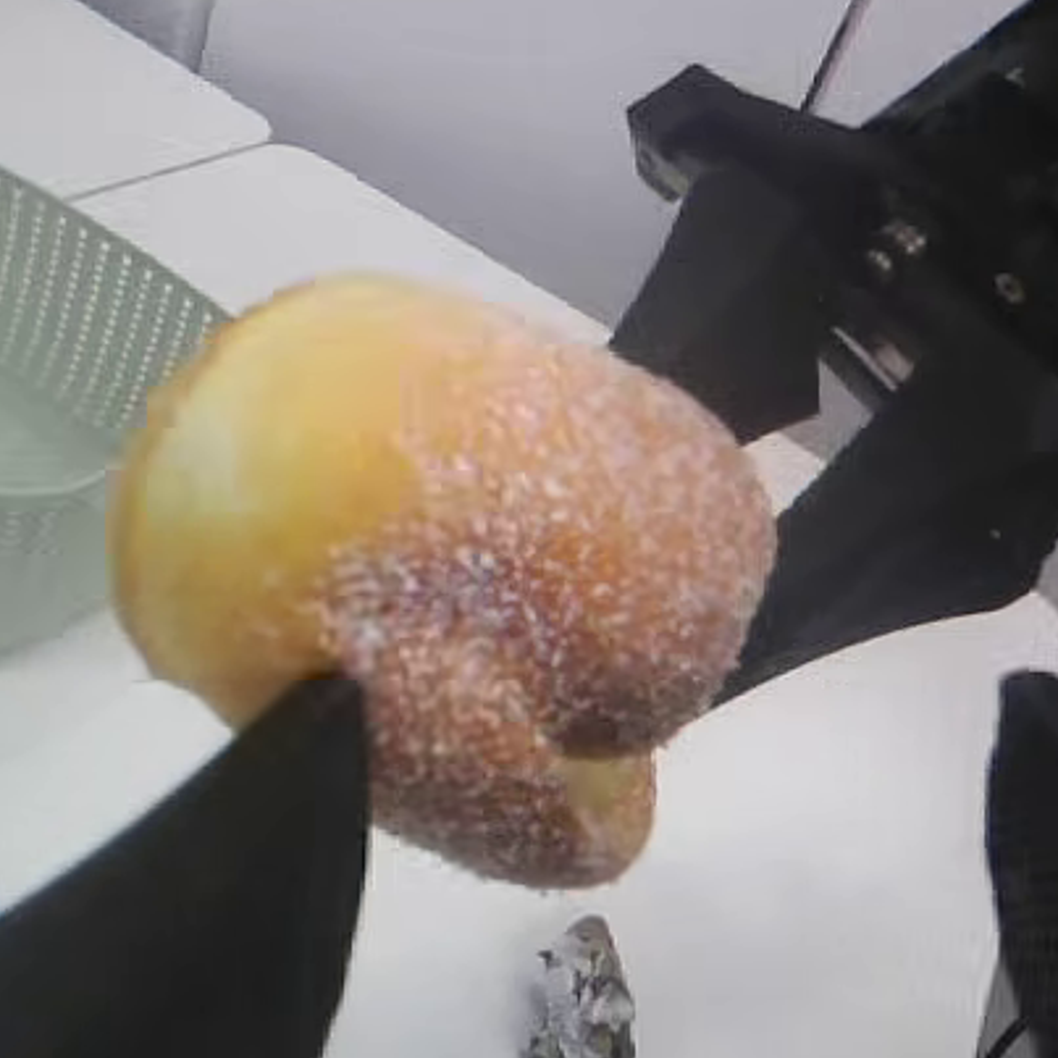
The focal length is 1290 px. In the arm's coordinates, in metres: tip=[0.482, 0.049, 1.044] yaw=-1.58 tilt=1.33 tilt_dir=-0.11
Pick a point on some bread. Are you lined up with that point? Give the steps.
Bread: pixel (442, 550)
Spot straight below the gripper: (598, 889)
Error right in the picture ≈ -0.026 m
Error up in the picture ≈ 0.011 m
Picture right, in the arm's axes = (cos(yaw), sin(yaw)) = (cos(-1.58), sin(-1.58)) = (-0.009, -1.000)
Picture up, in the arm's axes = (-sin(yaw), cos(yaw)) = (1.000, -0.009)
Move = error right × picture right + error up × picture up = -0.026 × (-0.009, -1.000) + 0.011 × (1.000, -0.009) = (0.011, 0.026) m
Target = tip + move = (0.482, 0.049) + (0.011, 0.026) = (0.493, 0.075) m
Length of the move = √(0.011² + 0.026²) = 0.028 m
Lined up (within 0.02 m)? 0.028 ≥ 0.02, so no
